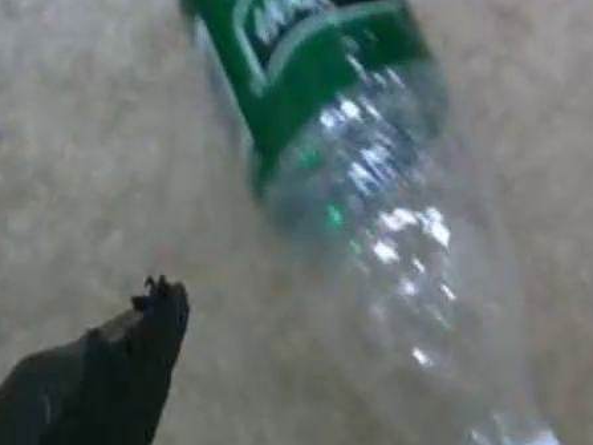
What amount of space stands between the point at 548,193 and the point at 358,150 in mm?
76

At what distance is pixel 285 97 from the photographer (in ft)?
0.51

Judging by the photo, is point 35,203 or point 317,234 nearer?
point 317,234

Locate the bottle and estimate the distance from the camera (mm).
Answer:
(357, 161), 151 mm

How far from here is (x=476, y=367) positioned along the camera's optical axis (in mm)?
143

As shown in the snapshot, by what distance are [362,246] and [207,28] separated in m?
0.06

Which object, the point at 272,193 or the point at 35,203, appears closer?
the point at 272,193

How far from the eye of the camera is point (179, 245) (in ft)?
0.65

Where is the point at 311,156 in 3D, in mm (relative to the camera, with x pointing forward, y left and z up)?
(154, -4, 11)

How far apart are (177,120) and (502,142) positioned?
3.98 inches

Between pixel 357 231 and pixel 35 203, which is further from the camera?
pixel 35 203

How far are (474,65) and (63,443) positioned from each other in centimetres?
16.1

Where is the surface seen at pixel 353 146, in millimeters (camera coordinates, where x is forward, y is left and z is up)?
(151, -14, 13)

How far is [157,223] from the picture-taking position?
19.9 cm

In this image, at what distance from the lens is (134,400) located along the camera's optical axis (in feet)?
0.35

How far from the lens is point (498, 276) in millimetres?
153

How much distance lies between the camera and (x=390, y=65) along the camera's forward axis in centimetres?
15.3

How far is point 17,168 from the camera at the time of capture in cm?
20.9
